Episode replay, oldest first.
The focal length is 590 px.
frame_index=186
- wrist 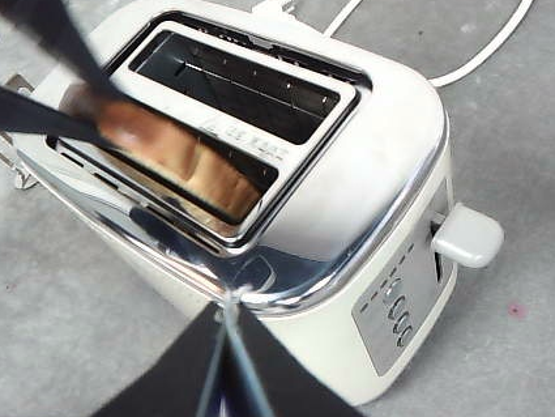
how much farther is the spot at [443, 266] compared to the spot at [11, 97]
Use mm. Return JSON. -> {"estimate_mm": 112}
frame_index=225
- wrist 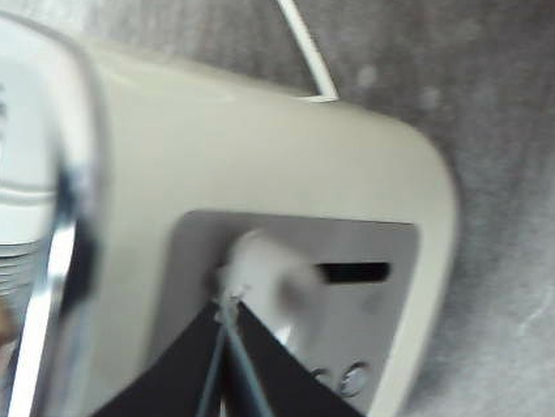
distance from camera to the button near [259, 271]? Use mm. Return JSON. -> {"estimate_mm": 164}
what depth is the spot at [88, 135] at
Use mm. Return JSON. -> {"estimate_mm": 137}
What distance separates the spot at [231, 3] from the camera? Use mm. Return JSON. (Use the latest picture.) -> {"estimate_mm": 392}
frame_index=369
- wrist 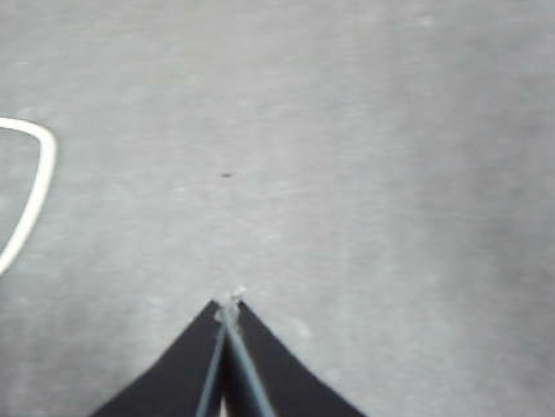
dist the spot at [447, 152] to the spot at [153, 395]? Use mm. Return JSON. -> {"estimate_mm": 419}
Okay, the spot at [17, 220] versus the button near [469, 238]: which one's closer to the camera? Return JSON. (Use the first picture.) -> {"estimate": "button near [469, 238]"}
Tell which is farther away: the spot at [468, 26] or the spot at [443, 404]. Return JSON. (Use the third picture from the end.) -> {"estimate": "spot at [468, 26]"}
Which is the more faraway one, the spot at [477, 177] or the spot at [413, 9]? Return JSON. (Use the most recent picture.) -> {"estimate": "spot at [413, 9]"}
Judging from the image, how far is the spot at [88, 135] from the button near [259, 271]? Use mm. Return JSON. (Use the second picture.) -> {"estimate_mm": 60}
